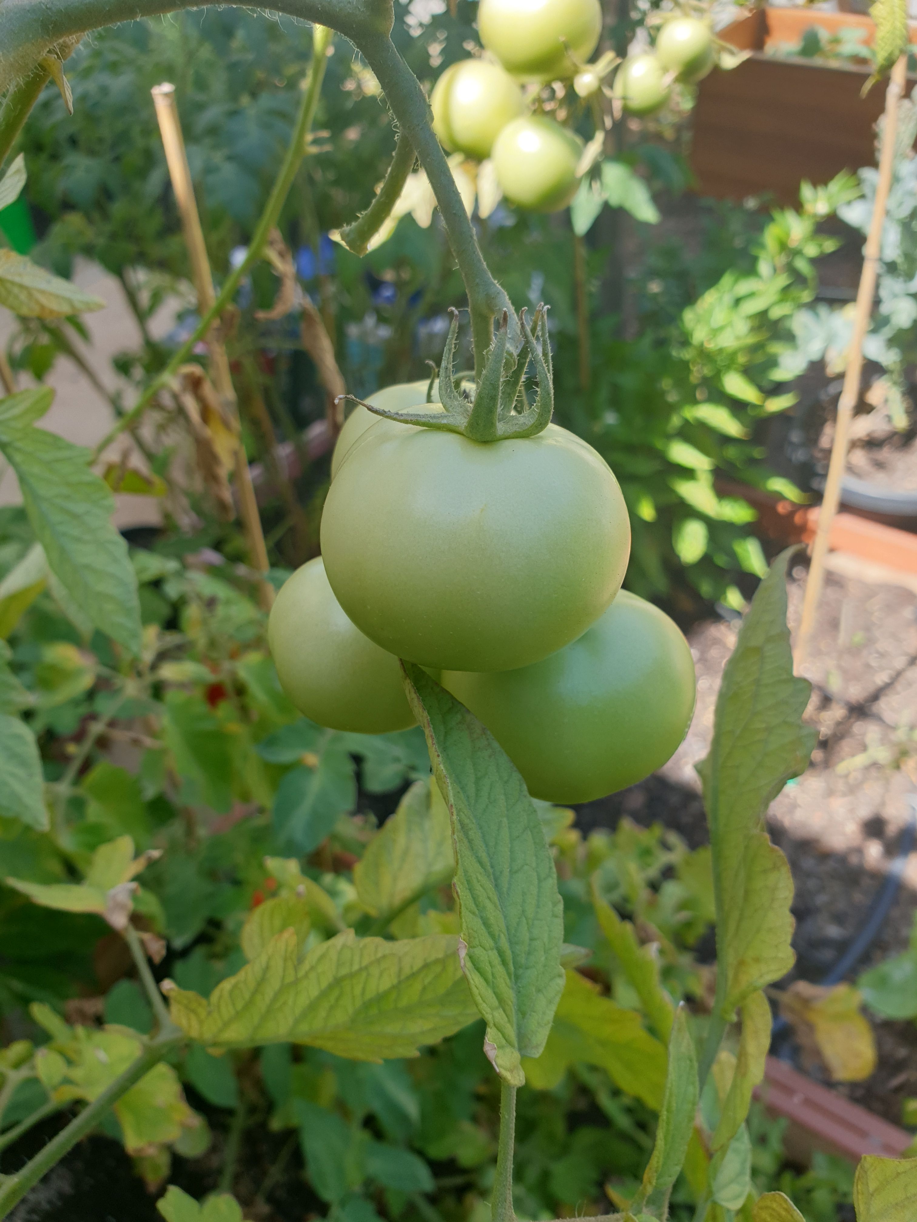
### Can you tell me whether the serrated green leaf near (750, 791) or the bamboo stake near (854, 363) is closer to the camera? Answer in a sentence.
Comparing the serrated green leaf near (750, 791) with the bamboo stake near (854, 363), the nearer to the camera is the serrated green leaf.

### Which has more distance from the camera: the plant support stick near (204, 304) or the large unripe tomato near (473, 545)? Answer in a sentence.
Seen from the camera, of the large unripe tomato near (473, 545) and the plant support stick near (204, 304) the further one is the plant support stick.

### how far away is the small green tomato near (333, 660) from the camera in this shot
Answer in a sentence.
Along the camera's viewing axis, the small green tomato near (333, 660) is 336 mm out.

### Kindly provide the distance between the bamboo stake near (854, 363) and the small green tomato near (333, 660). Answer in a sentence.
The vector from the bamboo stake near (854, 363) to the small green tomato near (333, 660) has a length of 719 mm.

